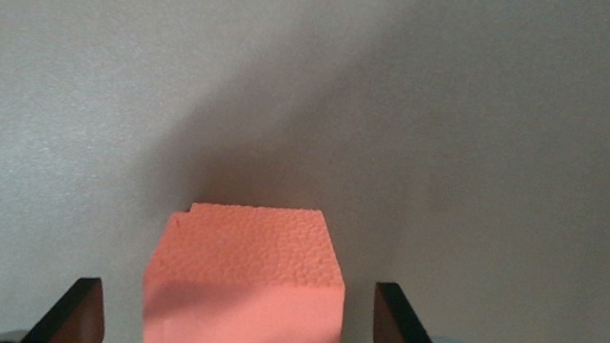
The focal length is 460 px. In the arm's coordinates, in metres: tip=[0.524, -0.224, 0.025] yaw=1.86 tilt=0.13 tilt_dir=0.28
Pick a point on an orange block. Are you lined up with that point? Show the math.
Orange block: at (244, 284)
Going straight down, the gripper lands at: (239, 305)
Gap right in the image: about 0.004 m
Gap up in the image: about 0.025 m
Image right, in the arm's axes = (cos(yaw), sin(yaw)) = (cos(1.86), sin(1.86)) = (-0.285, 0.958)
Image up, in the arm's axes = (-sin(yaw), cos(yaw)) = (-0.958, -0.285)
Move = gap right * image right + gap up * image up = 0.004 * (-0.285, 0.958) + 0.025 * (-0.958, -0.285) = (-0.025, -0.003) m
New position = tip + move = (0.524, -0.224) + (-0.025, -0.003) = (0.499, -0.227) m
Length of the move = sqrt((-0.025)^2 + (-0.003)^2) = 0.025 m
Lined up (within 0.02 m)? 0.025 >= 0.02, so no
